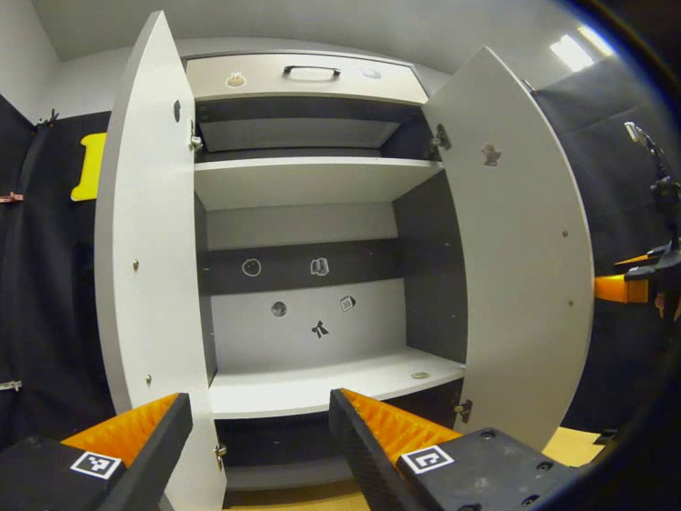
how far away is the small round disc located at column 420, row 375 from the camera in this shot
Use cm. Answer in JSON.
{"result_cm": 51.8}
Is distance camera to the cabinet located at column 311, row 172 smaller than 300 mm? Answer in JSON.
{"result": false}
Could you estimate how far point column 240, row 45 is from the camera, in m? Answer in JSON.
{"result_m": 1.160}
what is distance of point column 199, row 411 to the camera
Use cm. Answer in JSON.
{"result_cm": 28.4}
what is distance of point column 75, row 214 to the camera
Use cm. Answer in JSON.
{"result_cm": 62.6}
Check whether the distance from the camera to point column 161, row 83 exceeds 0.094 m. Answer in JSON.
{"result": true}
